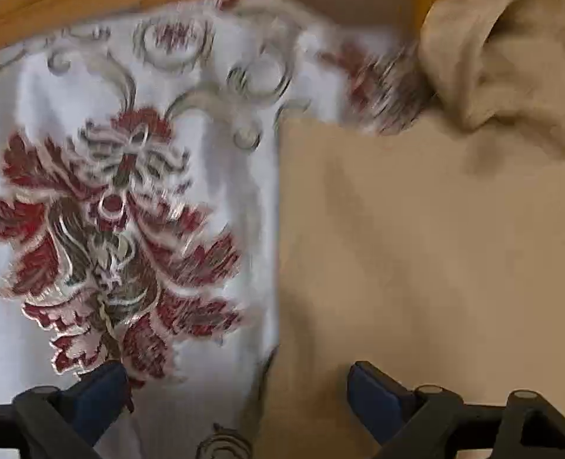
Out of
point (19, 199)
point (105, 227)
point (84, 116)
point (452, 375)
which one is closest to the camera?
point (452, 375)

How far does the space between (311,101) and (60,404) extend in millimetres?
288

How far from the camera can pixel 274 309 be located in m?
0.23

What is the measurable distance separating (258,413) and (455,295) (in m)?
0.11

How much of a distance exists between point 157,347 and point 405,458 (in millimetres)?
159

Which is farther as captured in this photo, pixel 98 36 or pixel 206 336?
pixel 98 36

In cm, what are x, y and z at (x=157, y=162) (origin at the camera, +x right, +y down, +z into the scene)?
(-7.5, -4.2, 25.6)

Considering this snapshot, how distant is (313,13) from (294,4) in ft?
0.07

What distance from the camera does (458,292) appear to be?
0.19 metres

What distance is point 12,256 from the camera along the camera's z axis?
0.587 ft

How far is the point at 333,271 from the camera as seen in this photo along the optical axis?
0.723 feet

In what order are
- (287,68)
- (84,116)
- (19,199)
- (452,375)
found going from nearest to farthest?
(452,375), (19,199), (84,116), (287,68)

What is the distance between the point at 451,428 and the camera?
8.1 cm

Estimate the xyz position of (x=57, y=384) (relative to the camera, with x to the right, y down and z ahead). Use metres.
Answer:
(-0.095, 0.065, 0.159)

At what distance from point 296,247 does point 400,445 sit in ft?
0.53

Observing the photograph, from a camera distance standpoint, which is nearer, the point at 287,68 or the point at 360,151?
the point at 360,151

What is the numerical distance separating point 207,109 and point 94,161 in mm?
89

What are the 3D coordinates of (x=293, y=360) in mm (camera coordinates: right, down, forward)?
(5, 59, 193)

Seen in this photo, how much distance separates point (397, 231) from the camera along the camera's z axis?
22.3cm

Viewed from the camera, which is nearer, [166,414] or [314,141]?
[166,414]

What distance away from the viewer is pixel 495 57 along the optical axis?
11.41 inches

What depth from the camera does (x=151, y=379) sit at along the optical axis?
0.628 feet

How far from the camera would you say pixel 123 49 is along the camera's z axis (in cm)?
29.2
